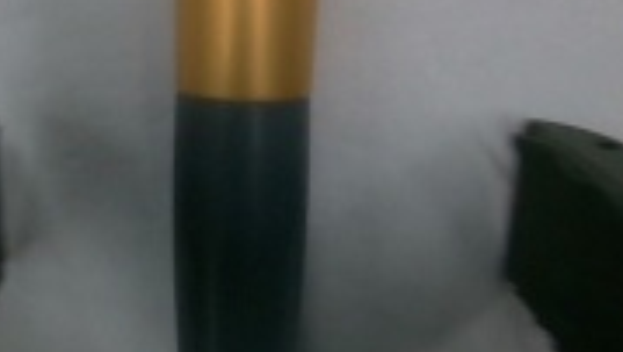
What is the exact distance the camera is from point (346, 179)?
0.105 meters

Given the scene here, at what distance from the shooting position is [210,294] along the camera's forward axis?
3.55 inches

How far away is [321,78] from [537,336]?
4.7 centimetres

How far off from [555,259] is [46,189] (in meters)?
0.063

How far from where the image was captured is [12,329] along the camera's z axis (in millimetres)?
103

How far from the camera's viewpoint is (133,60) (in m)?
0.098

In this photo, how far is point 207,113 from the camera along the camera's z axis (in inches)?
3.37

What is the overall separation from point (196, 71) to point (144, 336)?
0.134 feet

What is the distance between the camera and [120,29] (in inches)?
3.81

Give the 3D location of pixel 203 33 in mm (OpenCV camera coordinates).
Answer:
(-12, -16, 84)

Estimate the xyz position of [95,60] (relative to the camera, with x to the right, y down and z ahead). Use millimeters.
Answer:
(-29, -15, 97)

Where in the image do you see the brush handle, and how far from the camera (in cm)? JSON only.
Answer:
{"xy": [241, 134], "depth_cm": 8.5}

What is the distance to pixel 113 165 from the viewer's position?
0.100 m

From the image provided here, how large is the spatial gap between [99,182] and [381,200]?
1.51 inches

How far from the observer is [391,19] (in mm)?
101
